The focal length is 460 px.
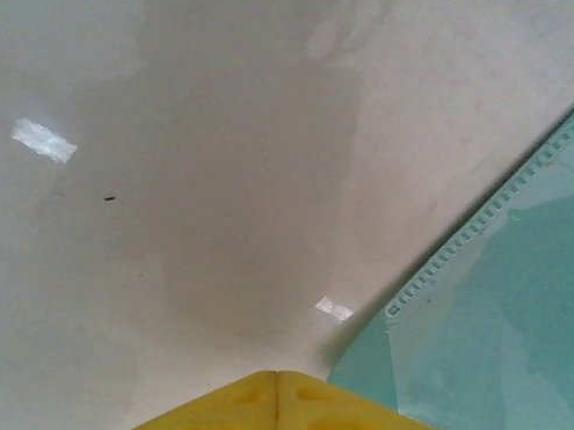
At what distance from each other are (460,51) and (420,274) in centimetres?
4.4

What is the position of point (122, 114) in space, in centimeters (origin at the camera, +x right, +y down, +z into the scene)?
(-2.7, -1.6, 7.3)

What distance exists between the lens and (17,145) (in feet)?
0.24

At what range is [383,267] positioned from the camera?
0.311 feet

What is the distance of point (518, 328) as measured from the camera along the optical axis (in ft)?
0.35

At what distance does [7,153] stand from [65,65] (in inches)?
0.73

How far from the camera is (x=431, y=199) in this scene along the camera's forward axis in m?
0.09

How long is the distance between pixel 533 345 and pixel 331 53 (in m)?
0.09

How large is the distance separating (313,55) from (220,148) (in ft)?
0.07

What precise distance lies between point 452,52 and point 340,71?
1.9cm

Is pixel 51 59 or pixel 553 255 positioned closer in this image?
pixel 51 59

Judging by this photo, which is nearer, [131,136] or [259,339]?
[131,136]

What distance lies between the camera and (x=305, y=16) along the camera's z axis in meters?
0.07

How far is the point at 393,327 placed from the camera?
0.10 meters

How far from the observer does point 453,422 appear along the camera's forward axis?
0.398 feet

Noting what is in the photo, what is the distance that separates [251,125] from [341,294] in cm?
4.1

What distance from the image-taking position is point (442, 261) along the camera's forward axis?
3.74 inches

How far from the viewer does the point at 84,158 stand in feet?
0.25

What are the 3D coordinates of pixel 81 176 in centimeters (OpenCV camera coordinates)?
(-3.5, -0.7, 7.7)

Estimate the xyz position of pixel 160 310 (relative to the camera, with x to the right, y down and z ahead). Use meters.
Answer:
(-0.026, 0.020, 0.093)
